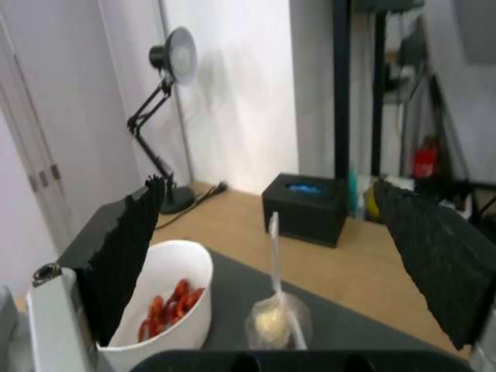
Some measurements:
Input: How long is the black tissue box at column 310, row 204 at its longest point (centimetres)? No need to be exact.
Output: about 22 cm
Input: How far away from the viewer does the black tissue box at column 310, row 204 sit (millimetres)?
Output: about 626 mm
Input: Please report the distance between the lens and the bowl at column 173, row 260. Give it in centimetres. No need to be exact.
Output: about 57 cm
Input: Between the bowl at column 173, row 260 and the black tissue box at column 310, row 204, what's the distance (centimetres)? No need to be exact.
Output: about 34 cm
